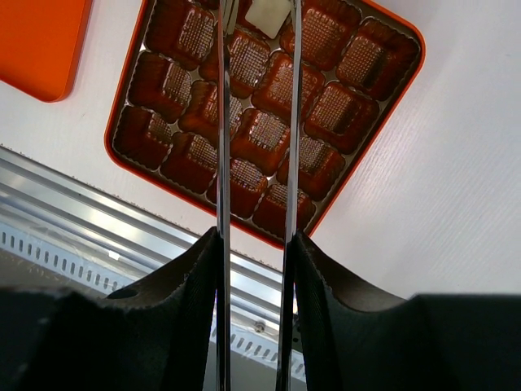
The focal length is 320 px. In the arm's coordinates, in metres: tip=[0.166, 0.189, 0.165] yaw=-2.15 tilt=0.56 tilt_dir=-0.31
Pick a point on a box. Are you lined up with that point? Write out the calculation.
Box: at (326, 106)
Going straight down, the gripper lands at: (285, 163)
Gap right in the picture: about 0.032 m
Gap up in the picture: about 0.048 m
Picture right, in the arm's axes = (cos(yaw), sin(yaw)) = (cos(-2.15), sin(-2.15)) = (-0.547, -0.837)
Picture up, in the arm's axes = (-sin(yaw), cos(yaw)) = (0.837, -0.547)
Move = gap right * picture right + gap up * picture up = 0.032 * (-0.547, -0.837) + 0.048 * (0.837, -0.547) = (0.023, -0.053) m
Goal = tip + move = (0.166, 0.189) + (0.023, -0.053) = (0.189, 0.136) m
Length of the move = sqrt(0.023^2 + (-0.053)^2) = 0.058 m
Lined up (within 0.02 m)? 0.058 >= 0.02, so no
